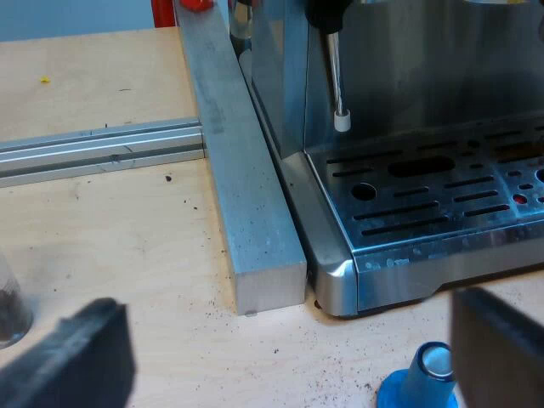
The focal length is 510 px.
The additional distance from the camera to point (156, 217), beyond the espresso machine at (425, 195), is 0.059 m.
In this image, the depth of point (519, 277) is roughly 0.403 m.
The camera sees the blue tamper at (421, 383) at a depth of 0.281 m.
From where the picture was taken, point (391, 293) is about 0.359 m away.
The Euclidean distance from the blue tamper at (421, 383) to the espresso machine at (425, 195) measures 0.151 m.
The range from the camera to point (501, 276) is 0.402 m.
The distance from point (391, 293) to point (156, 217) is 0.208 m.
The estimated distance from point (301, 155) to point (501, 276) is 0.182 m.
